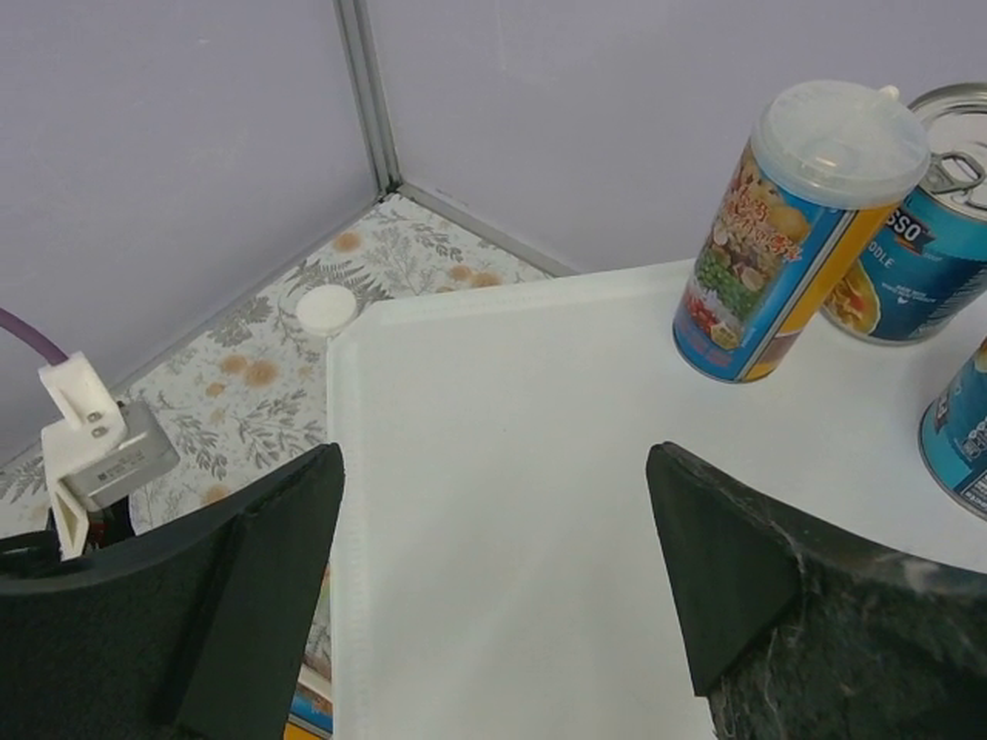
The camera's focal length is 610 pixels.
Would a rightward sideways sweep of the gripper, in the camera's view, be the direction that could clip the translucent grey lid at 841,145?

yes

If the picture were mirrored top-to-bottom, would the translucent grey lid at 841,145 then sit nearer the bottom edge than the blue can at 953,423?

yes

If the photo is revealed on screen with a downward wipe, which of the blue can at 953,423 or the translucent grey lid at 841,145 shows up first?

the translucent grey lid

